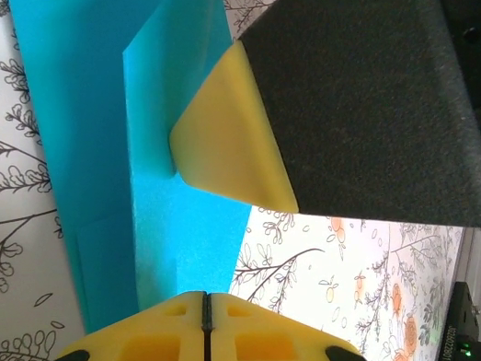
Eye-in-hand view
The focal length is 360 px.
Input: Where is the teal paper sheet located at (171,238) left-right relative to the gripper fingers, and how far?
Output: From here, 0.011 m left.
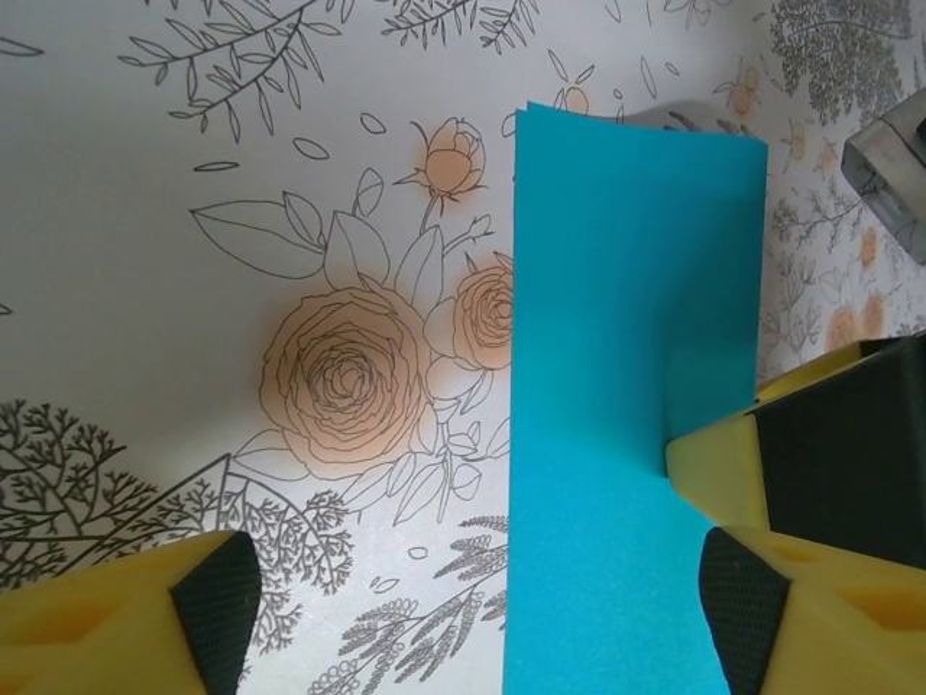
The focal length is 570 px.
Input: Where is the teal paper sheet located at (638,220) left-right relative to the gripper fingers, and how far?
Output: From here, 0.049 m right.
